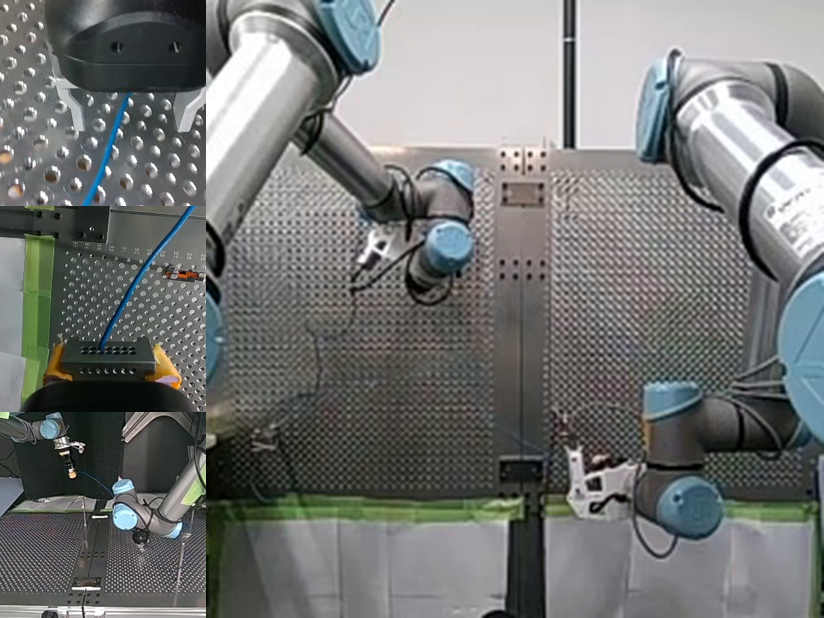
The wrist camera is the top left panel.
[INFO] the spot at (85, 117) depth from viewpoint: 17.5 centimetres
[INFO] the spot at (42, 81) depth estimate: 18.0 centimetres
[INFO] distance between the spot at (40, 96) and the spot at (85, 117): 3.3 centimetres
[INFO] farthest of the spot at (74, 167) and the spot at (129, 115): the spot at (129, 115)
